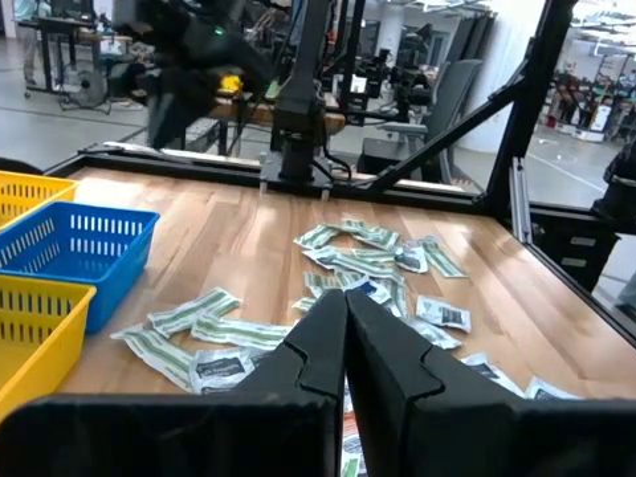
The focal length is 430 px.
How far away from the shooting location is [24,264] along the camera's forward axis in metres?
0.384

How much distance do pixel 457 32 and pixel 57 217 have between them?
13.087ft

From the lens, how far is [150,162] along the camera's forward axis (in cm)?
74.3

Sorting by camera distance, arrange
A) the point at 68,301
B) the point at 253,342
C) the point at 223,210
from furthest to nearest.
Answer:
the point at 223,210
the point at 253,342
the point at 68,301

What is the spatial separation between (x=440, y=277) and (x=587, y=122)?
13.959 ft

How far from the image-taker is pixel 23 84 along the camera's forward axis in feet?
15.934

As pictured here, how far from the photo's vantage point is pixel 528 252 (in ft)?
2.125

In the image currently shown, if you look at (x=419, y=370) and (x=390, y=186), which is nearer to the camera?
(x=419, y=370)

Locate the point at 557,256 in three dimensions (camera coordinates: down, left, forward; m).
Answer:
(0.033, -0.445, 0.808)

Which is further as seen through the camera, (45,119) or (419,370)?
(45,119)

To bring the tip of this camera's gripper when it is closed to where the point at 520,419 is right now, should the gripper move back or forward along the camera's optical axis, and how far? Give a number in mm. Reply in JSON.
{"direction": "back", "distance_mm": 74}

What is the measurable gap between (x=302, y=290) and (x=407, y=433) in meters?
0.397

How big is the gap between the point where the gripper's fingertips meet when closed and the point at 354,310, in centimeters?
1.9

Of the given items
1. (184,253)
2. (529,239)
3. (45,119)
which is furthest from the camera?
(45,119)

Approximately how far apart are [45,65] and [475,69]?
14.087 feet

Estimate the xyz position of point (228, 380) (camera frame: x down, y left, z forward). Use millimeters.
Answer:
(106, 67, 317)

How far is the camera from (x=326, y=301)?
0.322 ft

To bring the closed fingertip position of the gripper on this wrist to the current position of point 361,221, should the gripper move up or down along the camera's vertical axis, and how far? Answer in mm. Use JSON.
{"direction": "up", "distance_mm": 45}

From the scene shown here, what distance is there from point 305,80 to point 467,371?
0.672m

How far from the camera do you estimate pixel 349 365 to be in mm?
92

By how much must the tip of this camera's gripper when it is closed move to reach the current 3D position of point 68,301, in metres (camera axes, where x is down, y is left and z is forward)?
(0.026, 0.190, 0.197)

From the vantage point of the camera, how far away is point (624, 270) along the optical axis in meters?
2.606

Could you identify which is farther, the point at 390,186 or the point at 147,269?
the point at 390,186

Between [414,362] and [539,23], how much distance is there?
0.771 m

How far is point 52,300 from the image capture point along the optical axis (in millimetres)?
306

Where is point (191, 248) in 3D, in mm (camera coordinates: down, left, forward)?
(12, 152, 510)

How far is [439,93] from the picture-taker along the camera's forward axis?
233.6cm
